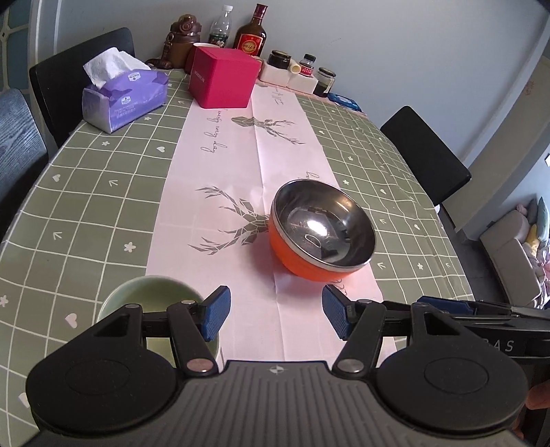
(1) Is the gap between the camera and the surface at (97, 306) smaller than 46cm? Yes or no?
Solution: yes
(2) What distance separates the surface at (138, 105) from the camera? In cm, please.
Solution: That's 37.7cm.
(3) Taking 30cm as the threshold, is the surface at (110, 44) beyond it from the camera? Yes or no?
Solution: yes
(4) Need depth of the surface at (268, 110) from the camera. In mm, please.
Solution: I'd say 587mm.
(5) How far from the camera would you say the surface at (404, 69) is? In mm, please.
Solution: 798mm from the camera.
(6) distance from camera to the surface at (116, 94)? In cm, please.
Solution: The depth is 32.0cm.
